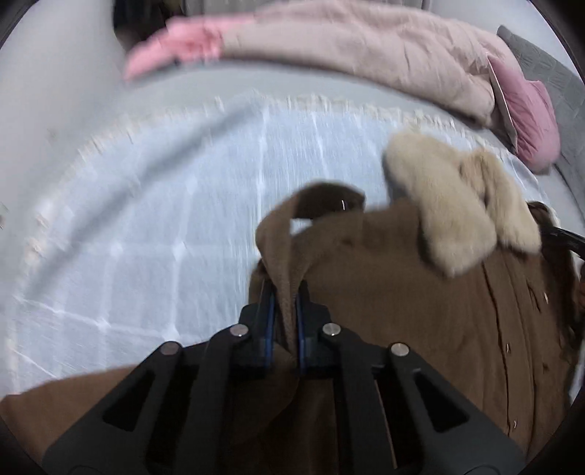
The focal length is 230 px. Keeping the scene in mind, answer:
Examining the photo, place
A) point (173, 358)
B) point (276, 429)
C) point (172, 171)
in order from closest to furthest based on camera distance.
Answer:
point (173, 358), point (276, 429), point (172, 171)

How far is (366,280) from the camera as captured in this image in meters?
0.135

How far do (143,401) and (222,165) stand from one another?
0.625 feet

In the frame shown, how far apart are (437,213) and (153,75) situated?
610mm

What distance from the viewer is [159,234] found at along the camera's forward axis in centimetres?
15.8

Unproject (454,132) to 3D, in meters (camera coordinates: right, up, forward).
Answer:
(0.319, 0.193, 0.301)

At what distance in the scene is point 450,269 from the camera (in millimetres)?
139

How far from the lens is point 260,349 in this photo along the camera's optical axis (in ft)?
0.232

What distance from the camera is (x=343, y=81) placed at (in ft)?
1.037

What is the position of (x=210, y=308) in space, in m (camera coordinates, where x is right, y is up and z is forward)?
(-0.047, -0.047, 0.133)

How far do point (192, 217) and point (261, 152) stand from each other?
0.091 m

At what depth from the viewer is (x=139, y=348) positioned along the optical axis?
0.375ft

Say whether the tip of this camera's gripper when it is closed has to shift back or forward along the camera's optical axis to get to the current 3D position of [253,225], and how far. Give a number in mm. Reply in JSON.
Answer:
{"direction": "forward", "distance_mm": 33}

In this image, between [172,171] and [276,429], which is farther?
[172,171]

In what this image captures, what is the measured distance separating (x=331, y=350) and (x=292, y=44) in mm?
571

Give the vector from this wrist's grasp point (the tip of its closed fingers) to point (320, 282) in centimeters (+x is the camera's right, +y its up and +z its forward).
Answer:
(2.2, 0.6, 0.1)

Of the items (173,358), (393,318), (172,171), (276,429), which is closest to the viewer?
(173,358)

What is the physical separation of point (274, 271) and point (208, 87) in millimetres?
336

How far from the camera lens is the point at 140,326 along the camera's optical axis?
12.2cm

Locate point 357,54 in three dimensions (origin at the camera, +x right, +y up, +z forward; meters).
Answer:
(0.165, 0.407, 0.370)

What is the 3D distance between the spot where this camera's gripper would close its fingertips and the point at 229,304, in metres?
0.036

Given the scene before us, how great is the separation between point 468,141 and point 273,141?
380 millimetres

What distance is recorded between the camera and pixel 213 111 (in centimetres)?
24.6

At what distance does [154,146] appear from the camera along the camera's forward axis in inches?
8.26

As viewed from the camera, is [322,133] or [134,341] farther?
[322,133]

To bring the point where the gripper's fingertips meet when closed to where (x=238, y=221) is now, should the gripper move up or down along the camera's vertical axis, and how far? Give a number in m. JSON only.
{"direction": "up", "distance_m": 0.045}

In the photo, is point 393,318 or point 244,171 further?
point 244,171
